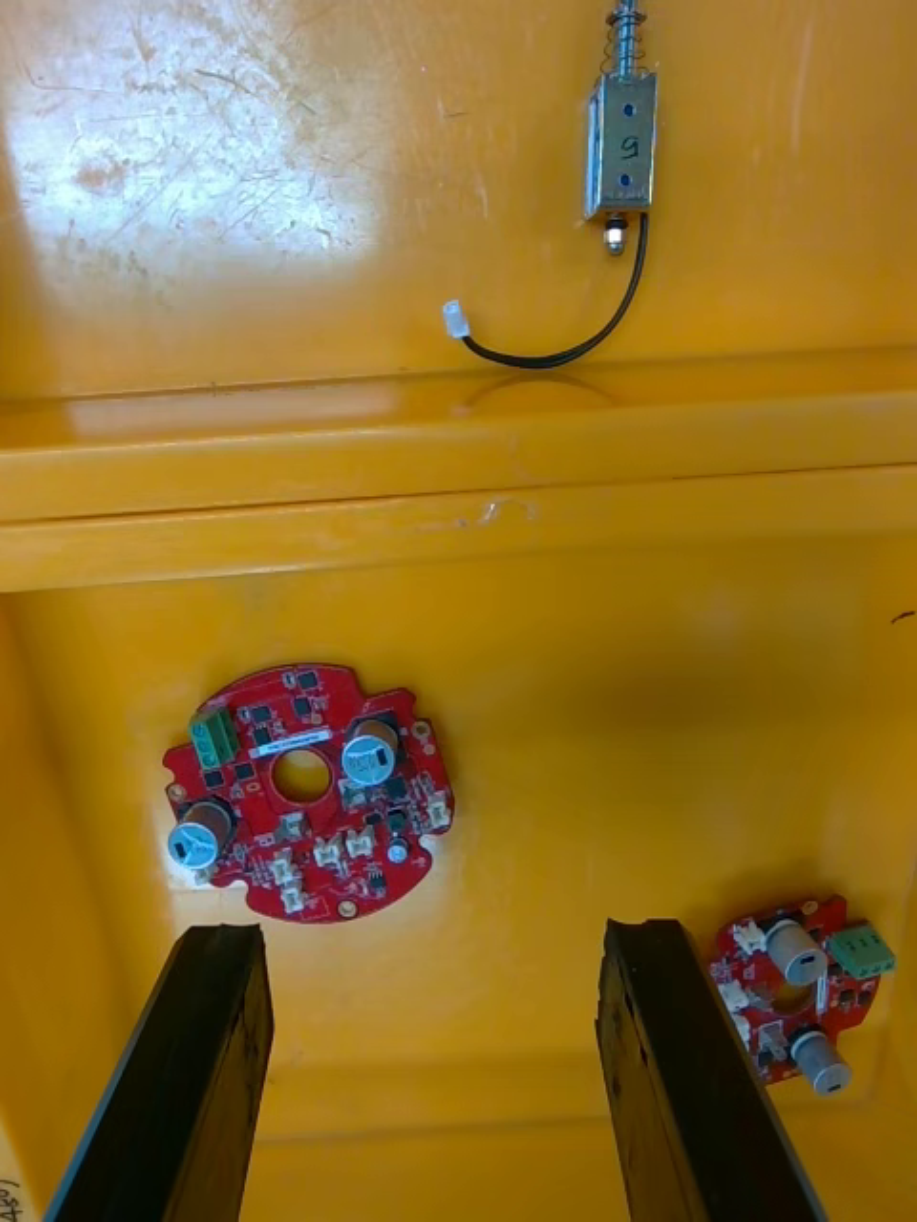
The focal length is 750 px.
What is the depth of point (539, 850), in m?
0.265
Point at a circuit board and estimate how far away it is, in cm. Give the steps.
Location: (362, 846)
Edge pixels: (171, 803), (447, 784)
Apparent size = √((447 − 171)² + (803 − 784)²) = 277 px
Physical size ≈ 9.2 cm
Distance = focal length × physical size / apparent size = 750 × 9.2 / 277 = 24.9 cm
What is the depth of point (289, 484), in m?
0.155
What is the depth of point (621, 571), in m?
0.230
